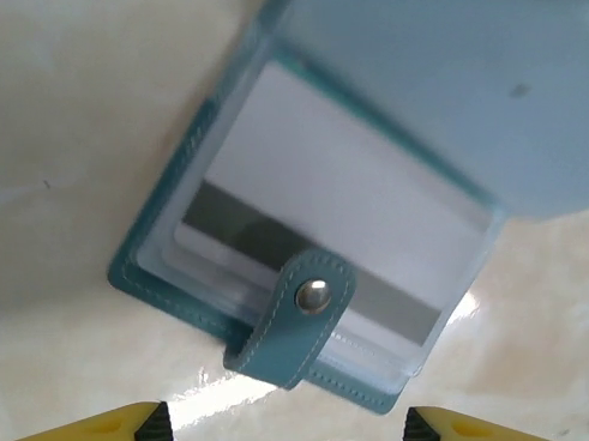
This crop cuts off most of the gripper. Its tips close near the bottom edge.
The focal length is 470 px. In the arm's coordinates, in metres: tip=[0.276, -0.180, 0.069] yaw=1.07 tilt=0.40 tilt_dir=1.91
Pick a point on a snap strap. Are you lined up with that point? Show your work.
Snap strap: at (299, 312)
Spot straight below the gripper: (250, 358)
Error right in the picture ≈ 0.012 m
Error up in the picture ≈ 0.014 m
Picture right, in the arm's axes = (cos(yaw), sin(yaw)) = (cos(1.07), sin(1.07)) = (0.480, 0.877)
Picture up, in the arm's axes = (-sin(yaw), cos(yaw)) = (-0.877, 0.480)
Move = error right · picture right + error up · picture up = 0.012 · (0.480, 0.877) + 0.014 · (-0.877, 0.480) = (-0.007, 0.017) m
Target = tip + move = (0.276, -0.180) + (-0.007, 0.017) = (0.269, -0.163) m
Distance to move = √((-0.007)² + 0.017²) = 0.018 m
Lined up (within 0.02 m)? 0.018 < 0.02, so yes
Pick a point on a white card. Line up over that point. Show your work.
White card: at (329, 204)
Spot straight below the gripper: (250, 358)
Error right in the picture ≈ 0.025 m
Error up in the picture ≈ 0.042 m
Picture right, in the arm's axes = (cos(yaw), sin(yaw)) = (cos(1.07), sin(1.07)) = (0.480, 0.877)
Picture up, in the arm's axes = (-sin(yaw), cos(yaw)) = (-0.877, 0.480)
Move = error right · picture right + error up · picture up = 0.025 · (0.480, 0.877) + 0.042 · (-0.877, 0.480) = (-0.025, 0.042) m
Target = tip + move = (0.276, -0.180) + (-0.025, 0.042) = (0.251, -0.138) m
Distance to move = √((-0.025)² + 0.042²) = 0.049 m
Lined up to begin with (within 0.02 m)? 0.049 ≥ 0.02, so no
